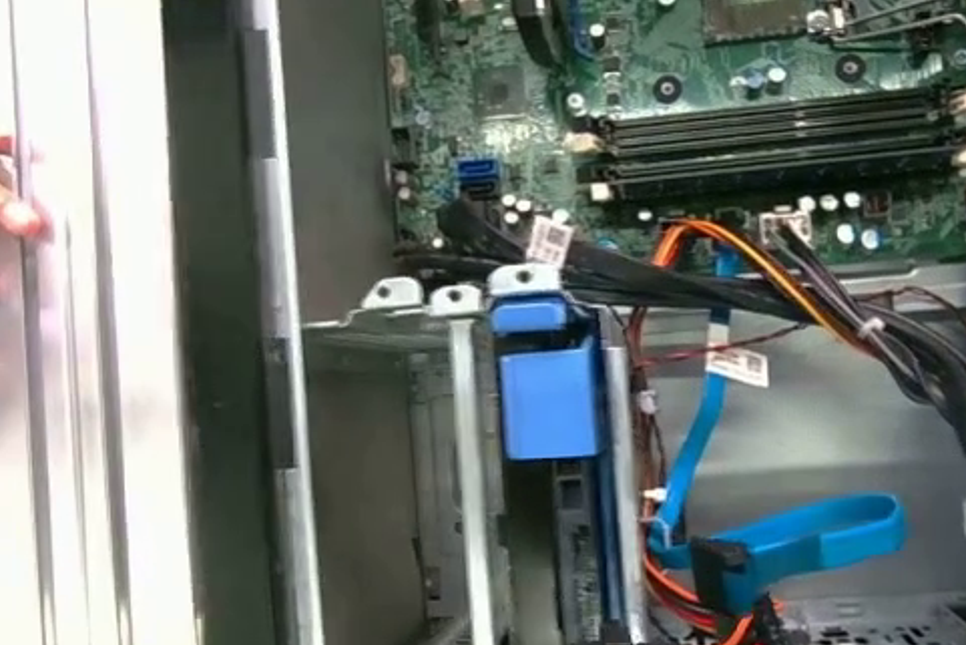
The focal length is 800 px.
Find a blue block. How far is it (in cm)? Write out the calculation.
Position in the image: (545, 386)
Opposite edges: (546, 353), (553, 457)
Apparent size = √((553 - 546)² + (457 - 353)²) = 104 px
Actual size ≈ 2.6 cm
Depth = focal length × actual size / apparent size = 800 × 2.6 / 104 = 20.0 cm
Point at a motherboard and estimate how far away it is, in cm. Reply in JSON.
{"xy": [625, 55], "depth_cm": 33.9}
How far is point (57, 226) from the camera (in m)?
0.390
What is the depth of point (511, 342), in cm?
20.2
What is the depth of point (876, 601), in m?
0.342
